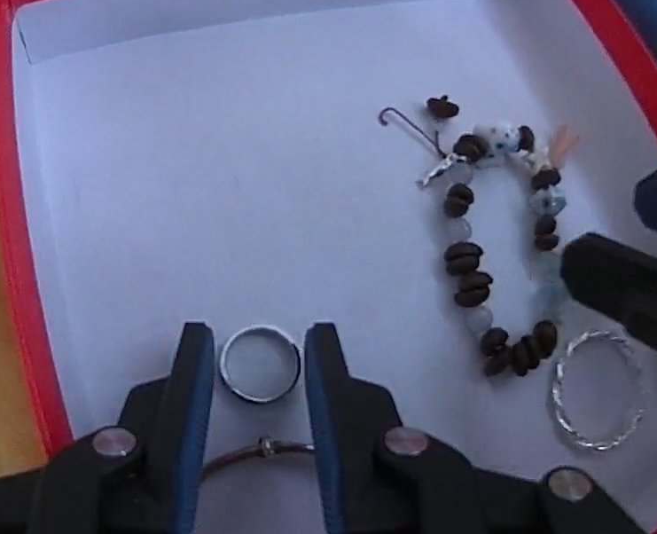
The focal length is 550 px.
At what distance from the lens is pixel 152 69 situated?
15.0 centimetres

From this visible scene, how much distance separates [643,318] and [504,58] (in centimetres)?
12.4

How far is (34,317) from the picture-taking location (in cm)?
9.6

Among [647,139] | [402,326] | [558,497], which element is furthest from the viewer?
[647,139]

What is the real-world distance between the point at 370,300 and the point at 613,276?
6.4 centimetres

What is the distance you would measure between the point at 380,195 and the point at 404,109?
0.111 ft

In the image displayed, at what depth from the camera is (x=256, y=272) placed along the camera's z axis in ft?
0.462

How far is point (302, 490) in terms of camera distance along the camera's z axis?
0.126 meters

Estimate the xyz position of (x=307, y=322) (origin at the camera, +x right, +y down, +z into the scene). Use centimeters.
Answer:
(-0.5, 1.4, 14.0)

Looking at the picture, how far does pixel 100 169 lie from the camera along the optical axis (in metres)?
0.138

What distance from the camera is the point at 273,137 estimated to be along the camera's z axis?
15.4 centimetres

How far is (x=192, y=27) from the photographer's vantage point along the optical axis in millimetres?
156

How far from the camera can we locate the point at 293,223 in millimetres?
148

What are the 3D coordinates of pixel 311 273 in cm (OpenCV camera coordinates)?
(-0.4, 0.2, 14.5)

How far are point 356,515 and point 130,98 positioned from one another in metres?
0.127

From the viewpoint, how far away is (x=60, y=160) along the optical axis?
13.5cm

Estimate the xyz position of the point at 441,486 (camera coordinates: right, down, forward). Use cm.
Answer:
(1.7, 3.2, 7.5)

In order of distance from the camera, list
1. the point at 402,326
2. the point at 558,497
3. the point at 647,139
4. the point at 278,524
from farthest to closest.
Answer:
1. the point at 647,139
2. the point at 402,326
3. the point at 278,524
4. the point at 558,497

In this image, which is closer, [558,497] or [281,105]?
[558,497]

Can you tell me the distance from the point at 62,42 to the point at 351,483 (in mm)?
142

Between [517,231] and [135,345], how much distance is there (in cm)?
11.8

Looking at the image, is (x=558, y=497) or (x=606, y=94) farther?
(x=606, y=94)

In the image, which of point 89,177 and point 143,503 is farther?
point 89,177
